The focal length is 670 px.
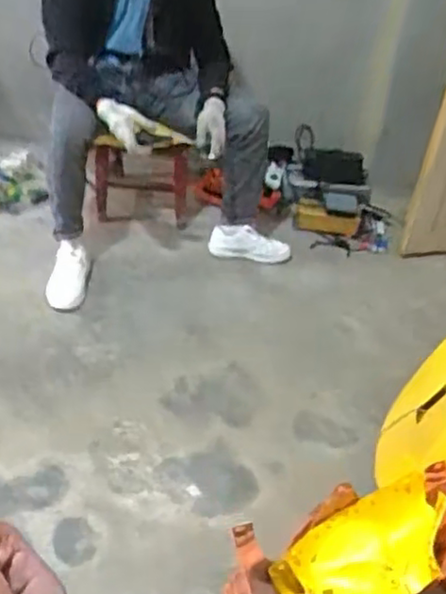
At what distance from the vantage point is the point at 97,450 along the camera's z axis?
4.831 feet

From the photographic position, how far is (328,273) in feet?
6.839

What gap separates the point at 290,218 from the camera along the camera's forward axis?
2.179m

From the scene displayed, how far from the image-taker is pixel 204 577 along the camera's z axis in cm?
125.5

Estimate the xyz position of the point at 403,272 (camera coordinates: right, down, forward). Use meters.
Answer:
(0.565, -0.075, 2.101)

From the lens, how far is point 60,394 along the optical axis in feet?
5.308

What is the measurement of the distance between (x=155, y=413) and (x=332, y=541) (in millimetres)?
571

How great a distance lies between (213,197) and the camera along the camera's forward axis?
7.556 ft

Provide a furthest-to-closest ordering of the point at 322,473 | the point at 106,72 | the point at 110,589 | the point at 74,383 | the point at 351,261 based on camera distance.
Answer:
the point at 351,261, the point at 106,72, the point at 74,383, the point at 322,473, the point at 110,589

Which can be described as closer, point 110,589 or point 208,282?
point 110,589

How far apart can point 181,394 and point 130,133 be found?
71.7 cm

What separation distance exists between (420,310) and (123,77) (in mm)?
1112

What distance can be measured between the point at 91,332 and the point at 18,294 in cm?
26.1

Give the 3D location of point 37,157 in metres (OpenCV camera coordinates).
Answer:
(-0.660, -0.493, 2.412)

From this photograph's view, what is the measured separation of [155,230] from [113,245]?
0.195 m

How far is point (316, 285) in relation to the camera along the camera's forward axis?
6.704 ft

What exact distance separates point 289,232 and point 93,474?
106.6 cm

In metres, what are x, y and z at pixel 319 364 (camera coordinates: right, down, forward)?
(0.260, 0.185, 1.797)

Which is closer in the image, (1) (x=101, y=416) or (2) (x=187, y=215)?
(1) (x=101, y=416)

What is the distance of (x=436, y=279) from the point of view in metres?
2.110

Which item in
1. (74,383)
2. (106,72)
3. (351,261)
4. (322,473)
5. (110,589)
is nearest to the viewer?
(110,589)

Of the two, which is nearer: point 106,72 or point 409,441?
point 409,441

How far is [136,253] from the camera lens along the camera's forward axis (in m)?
1.997
